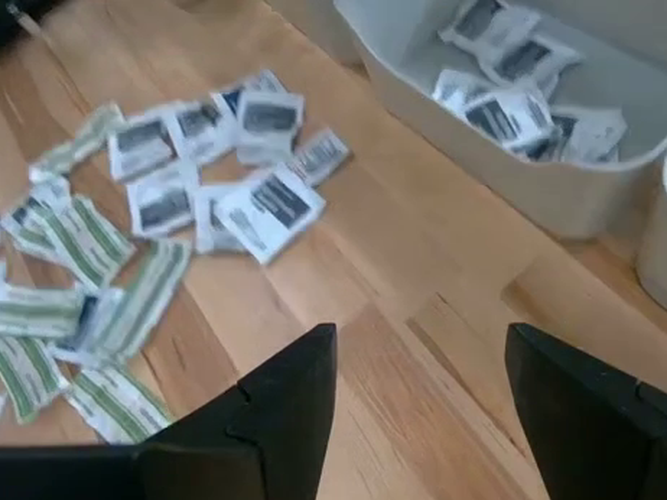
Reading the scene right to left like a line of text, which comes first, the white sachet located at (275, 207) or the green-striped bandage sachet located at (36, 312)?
The white sachet.
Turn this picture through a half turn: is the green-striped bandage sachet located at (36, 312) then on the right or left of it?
Right.
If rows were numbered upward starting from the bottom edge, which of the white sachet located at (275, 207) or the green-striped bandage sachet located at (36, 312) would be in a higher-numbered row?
The white sachet.
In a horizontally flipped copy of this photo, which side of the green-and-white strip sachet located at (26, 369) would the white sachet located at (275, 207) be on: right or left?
Left.
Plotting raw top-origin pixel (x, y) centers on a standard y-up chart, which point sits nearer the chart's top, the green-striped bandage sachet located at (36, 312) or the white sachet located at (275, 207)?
The green-striped bandage sachet.
